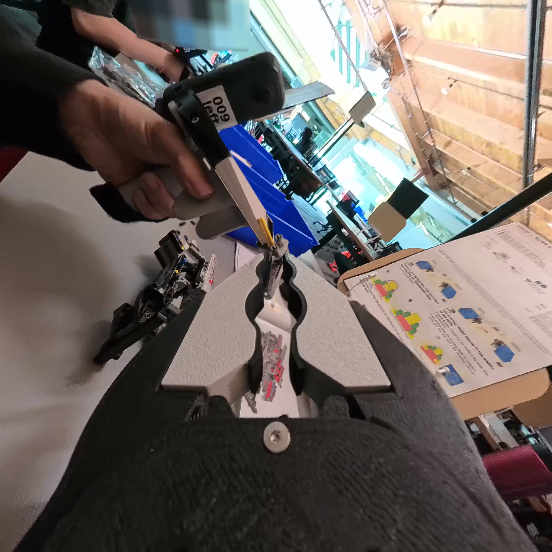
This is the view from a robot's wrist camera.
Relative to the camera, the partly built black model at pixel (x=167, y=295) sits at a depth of 220 mm.
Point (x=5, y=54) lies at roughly 168 mm from the camera.
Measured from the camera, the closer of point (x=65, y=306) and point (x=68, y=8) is point (x=65, y=306).
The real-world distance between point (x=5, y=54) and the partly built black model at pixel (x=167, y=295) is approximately 209 mm.
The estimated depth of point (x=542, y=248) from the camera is 493 mm.
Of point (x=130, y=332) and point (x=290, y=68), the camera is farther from point (x=290, y=68).
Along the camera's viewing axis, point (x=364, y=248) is 1970 mm out.
